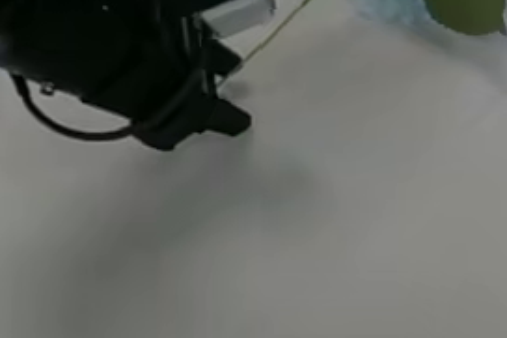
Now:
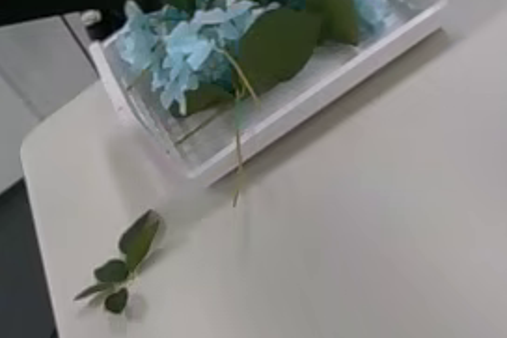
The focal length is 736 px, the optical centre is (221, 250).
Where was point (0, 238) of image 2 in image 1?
out of view
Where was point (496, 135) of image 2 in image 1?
out of view
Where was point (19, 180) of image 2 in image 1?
out of view
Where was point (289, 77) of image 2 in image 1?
out of view
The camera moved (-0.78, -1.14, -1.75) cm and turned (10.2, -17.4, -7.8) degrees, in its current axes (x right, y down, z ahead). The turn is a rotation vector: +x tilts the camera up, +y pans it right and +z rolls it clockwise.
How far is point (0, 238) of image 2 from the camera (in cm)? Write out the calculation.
Match in image 1: out of view, so can't triangulate
Depth by eye ~ 254.9 cm
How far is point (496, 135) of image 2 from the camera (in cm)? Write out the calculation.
Match in image 1: out of view, so can't triangulate
Depth by eye ~ 64.2 cm
